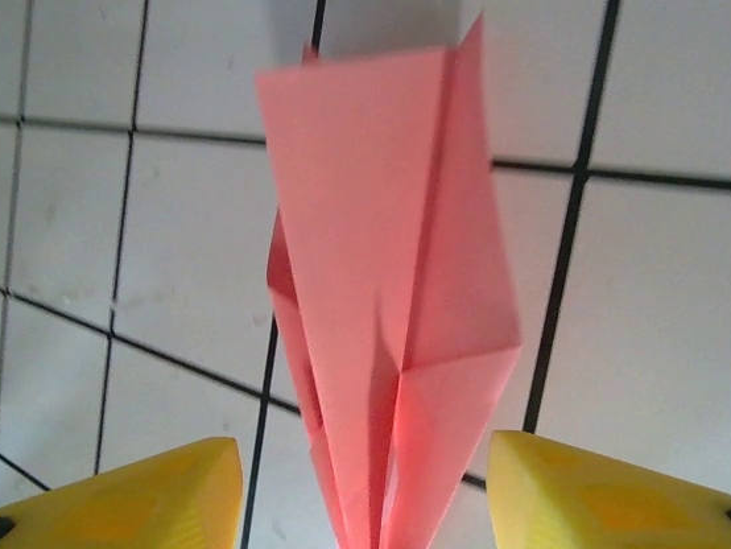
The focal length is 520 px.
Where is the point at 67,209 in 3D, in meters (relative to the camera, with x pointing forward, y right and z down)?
(0.268, -0.157, -0.035)

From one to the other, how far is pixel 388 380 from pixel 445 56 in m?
0.105

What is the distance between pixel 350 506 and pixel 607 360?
89 millimetres

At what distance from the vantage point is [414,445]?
0.544 ft

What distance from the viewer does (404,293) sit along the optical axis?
166mm

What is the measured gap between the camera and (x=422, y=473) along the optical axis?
6.49 inches

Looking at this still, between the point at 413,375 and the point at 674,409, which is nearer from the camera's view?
the point at 674,409

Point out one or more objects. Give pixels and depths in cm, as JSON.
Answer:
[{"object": "paper plane", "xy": [389, 290], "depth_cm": 16.2}]

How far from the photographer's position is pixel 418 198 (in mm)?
165

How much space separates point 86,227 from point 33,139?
70 millimetres

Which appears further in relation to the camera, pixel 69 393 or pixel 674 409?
pixel 69 393

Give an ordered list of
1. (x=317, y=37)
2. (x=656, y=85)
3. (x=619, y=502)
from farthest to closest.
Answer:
(x=317, y=37)
(x=656, y=85)
(x=619, y=502)

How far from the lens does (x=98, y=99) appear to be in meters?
0.254

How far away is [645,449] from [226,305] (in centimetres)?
15.7

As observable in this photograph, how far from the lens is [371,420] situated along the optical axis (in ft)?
0.536

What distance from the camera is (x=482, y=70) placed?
163 mm

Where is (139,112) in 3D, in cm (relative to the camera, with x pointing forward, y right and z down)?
(24.0, -10.6, -7.6)

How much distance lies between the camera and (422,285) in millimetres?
169
